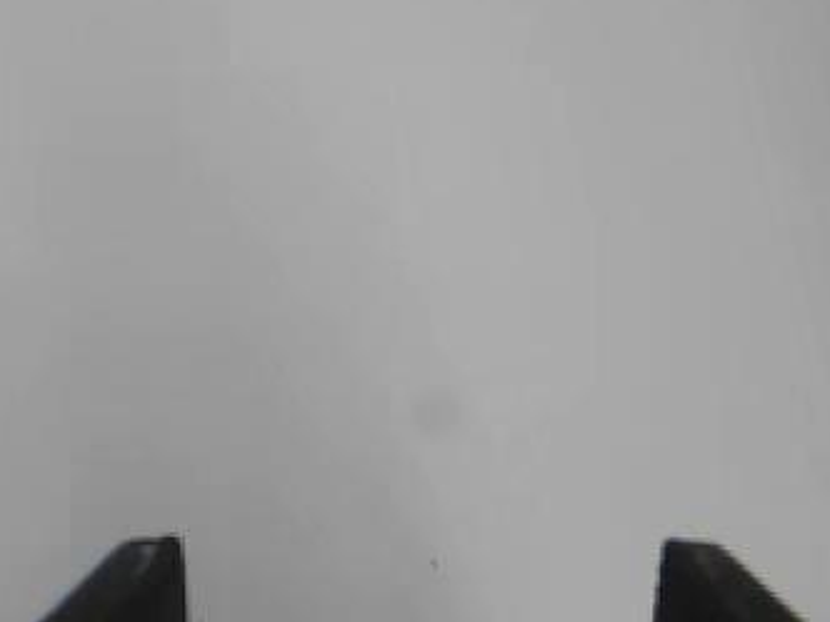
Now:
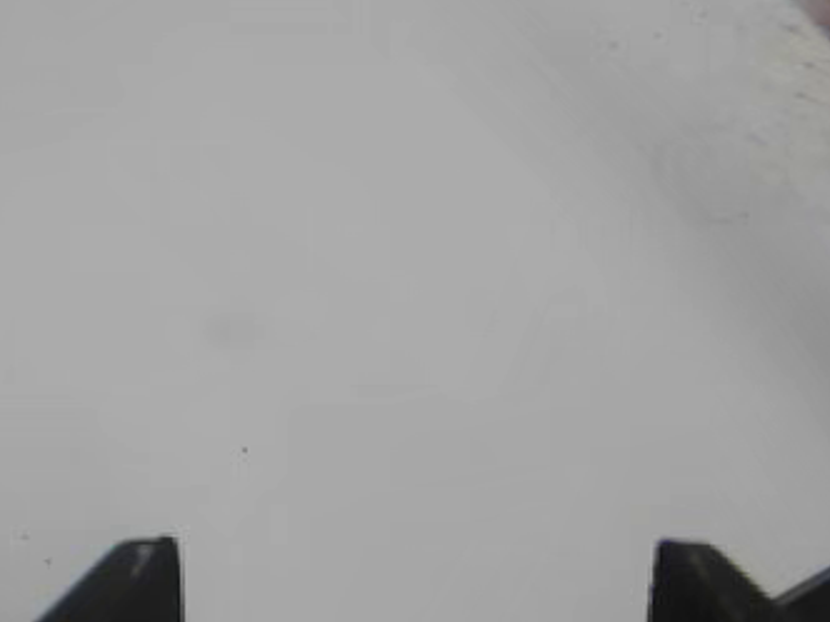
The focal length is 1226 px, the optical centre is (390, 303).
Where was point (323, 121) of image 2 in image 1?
[585, 128]
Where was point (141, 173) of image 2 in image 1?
[368, 176]
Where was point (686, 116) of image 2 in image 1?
out of view
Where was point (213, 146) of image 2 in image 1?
[453, 148]
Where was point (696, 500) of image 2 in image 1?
out of view
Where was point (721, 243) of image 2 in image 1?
out of view
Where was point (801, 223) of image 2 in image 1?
out of view
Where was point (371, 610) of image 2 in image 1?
out of view
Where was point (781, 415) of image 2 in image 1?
out of view
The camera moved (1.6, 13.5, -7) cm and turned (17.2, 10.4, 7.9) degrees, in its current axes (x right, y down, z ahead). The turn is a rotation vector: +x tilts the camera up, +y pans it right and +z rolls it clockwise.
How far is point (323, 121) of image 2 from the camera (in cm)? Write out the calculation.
In image 1: (585, 128)
Lens distortion: small
With the camera's turn undone = (585, 128) rotated by (-17.2, -10.4, -7.9) degrees = (360, 489)
Shift in y = 489 − 121 = 368 px
Pixels from centre = 489 − 303 = 186 px
Depth = (focal length × move down − pixels from centre × move ahead) ÷ shift = (1226 × 13.5 − 186 × (-7)) ÷ 368 = (16551 − (-1302)) ÷ 368 = 17853 ÷ 368 = 48.5 cm
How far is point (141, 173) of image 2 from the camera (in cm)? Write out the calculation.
In image 1: (368, 176)
Lens distortion: small
With the camera's turn undone = (368, 176) rotated by (-17.2, -10.4, -7.9) degrees = (147, 569)
Shift in y = 569 − 173 = 396 px
Pixels from centre = 569 − 303 = 266 px
Depth = (focal length × move down − pixels from centre × move ahead) ÷ shift = (1226 × 13.5 − 266 × (-7)) ÷ 396 = (16551 − (-1862)) ÷ 396 = 18413 ÷ 396 = 46.5 cm
